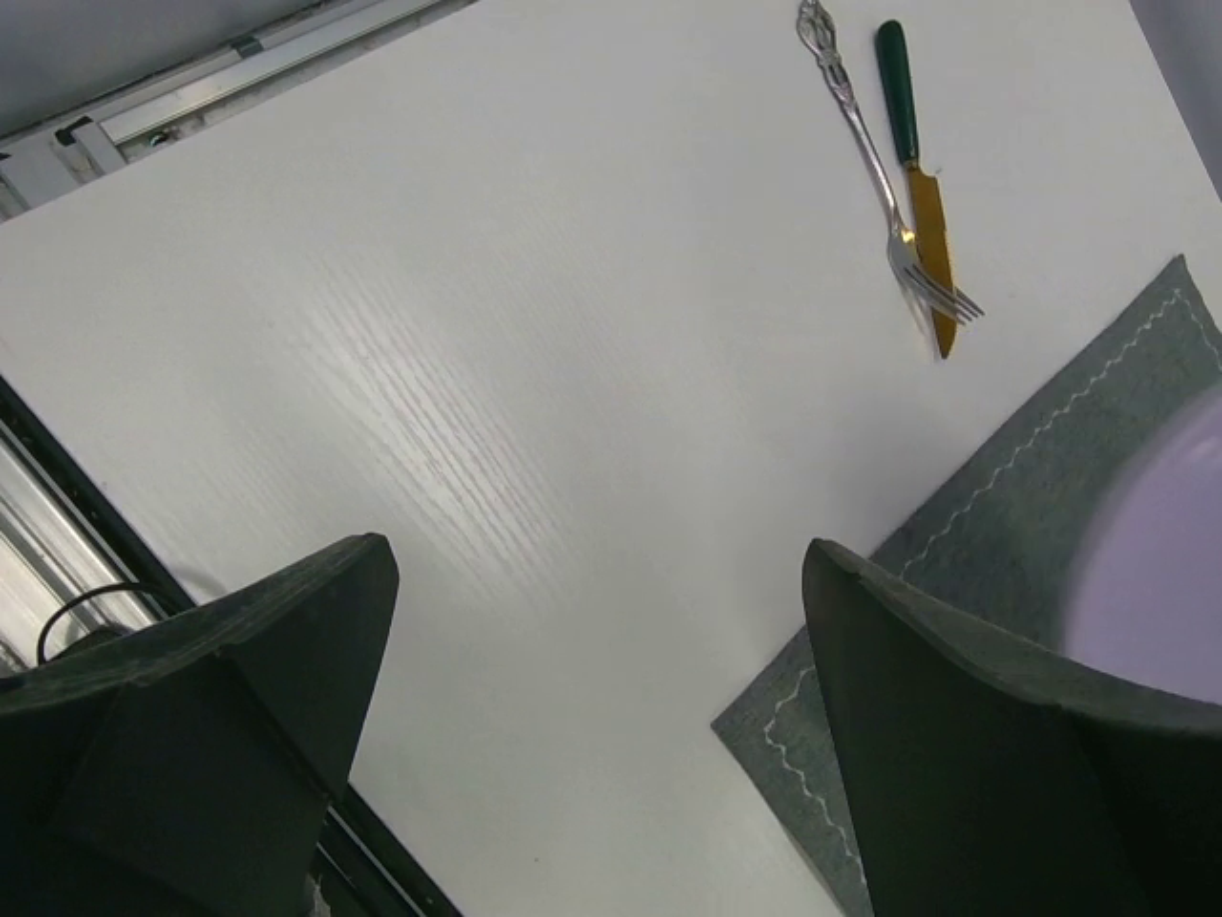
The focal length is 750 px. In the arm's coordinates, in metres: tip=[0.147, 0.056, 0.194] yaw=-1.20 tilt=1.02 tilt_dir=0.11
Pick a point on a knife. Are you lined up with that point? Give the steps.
Knife: pixel (888, 42)
Going straight down, the gripper lands at: (451, 532)
Error right in the image ~ 0.242 m
Error up in the image ~ 0.280 m
Image right, in the arm's axes = (cos(yaw), sin(yaw)) = (cos(-1.20), sin(-1.20)) = (0.362, -0.932)
Image up, in the arm's axes = (-sin(yaw), cos(yaw)) = (0.932, 0.362)
Move = error right * image right + error up * image up = 0.242 * (0.362, -0.932) + 0.280 * (0.932, 0.362) = (0.349, -0.124) m
New position = tip + move = (0.147, 0.056) + (0.349, -0.124) = (0.496, -0.068) m
Length of the move = sqrt(0.349**2 + (-0.124)**2) = 0.370 m
Lined up (within 0.02 m)? 0.370 >= 0.02, so no
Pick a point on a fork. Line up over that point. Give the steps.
Fork: pixel (816, 29)
Going straight down, the gripper lands at: (451, 532)
Error right in the image ~ 0.196 m
Error up in the image ~ 0.281 m
Image right, in the arm's axes = (cos(yaw), sin(yaw)) = (cos(-1.20), sin(-1.20)) = (0.362, -0.932)
Image up, in the arm's axes = (-sin(yaw), cos(yaw)) = (0.932, 0.362)
Move = error right * image right + error up * image up = 0.196 * (0.362, -0.932) + 0.281 * (0.932, 0.362) = (0.333, -0.081) m
New position = tip + move = (0.147, 0.056) + (0.333, -0.081) = (0.480, -0.025) m
Length of the move = sqrt(0.333**2 + (-0.081)**2) = 0.343 m
Lined up to begin with (within 0.02 m)? 0.343 >= 0.02, so no
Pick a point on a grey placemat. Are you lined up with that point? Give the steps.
Grey placemat: pixel (990, 545)
Going straight down, the gripper lands at: (451, 532)
Error right in the image ~ 0.320 m
Error up in the image ~ -0.008 m
Image right, in the arm's axes = (cos(yaw), sin(yaw)) = (cos(-1.20), sin(-1.20)) = (0.362, -0.932)
Image up, in the arm's axes = (-sin(yaw), cos(yaw)) = (0.932, 0.362)
Move = error right * image right + error up * image up = 0.320 * (0.362, -0.932) + (-0.008) * (0.932, 0.362) = (0.108, -0.301) m
New position = tip + move = (0.147, 0.056) + (0.108, -0.301) = (0.255, -0.245) m
Length of the move = sqrt(0.108**2 + (-0.301)**2) = 0.320 m
Lined up (within 0.02 m)? 0.320 >= 0.02, so no
